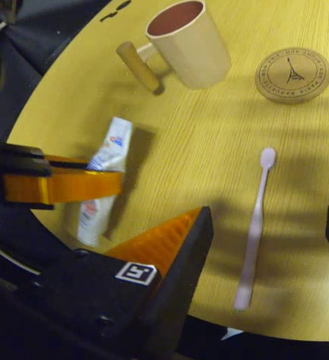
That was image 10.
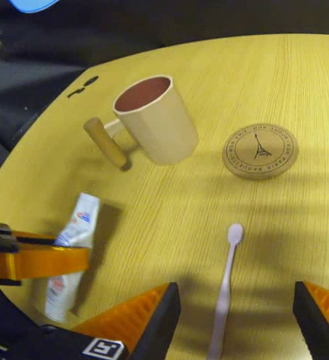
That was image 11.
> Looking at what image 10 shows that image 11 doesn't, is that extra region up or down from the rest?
down
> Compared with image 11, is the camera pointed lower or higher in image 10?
lower
